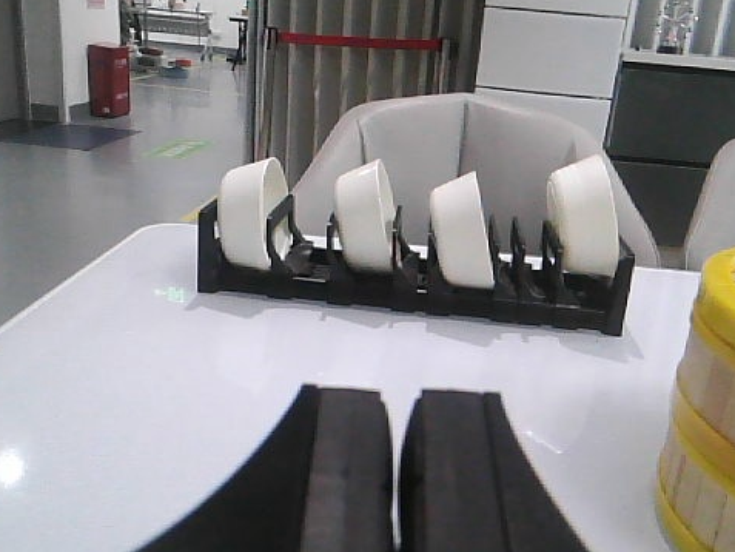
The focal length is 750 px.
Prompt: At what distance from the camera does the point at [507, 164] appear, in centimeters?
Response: 101.1 centimeters

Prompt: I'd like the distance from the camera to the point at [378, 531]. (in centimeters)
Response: 8.3 centimeters

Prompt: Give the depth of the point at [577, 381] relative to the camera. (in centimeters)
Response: 60.2 centimeters

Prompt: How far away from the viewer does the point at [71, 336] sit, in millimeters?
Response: 613 millimeters

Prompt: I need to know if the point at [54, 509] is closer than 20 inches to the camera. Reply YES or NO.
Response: YES

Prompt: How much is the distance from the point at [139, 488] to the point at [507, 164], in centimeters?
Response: 71.2 centimeters

